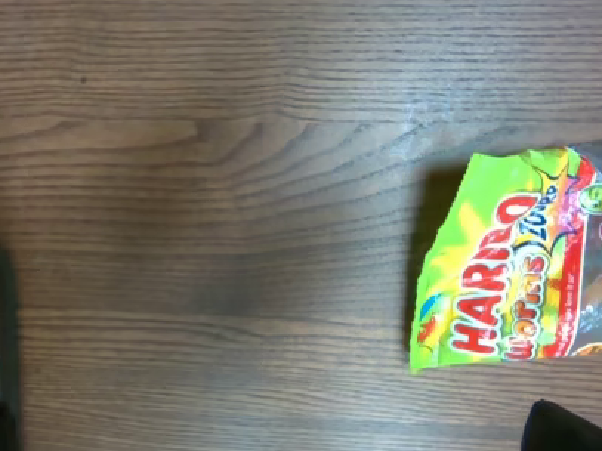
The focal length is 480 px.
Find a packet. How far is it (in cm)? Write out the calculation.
Pixel: (561, 258)
Endpoints: (564, 148), (579, 353)
Apparent span = √((579 - 564)² + (353 - 148)²) = 206 px
Real span ≈ 11.4 cm
Depth = focal length · real span / apparent span = 480 · 11.4 / 206 = 26.6 cm
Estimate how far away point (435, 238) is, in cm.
26.9
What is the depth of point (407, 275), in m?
0.298
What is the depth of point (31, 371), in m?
0.335
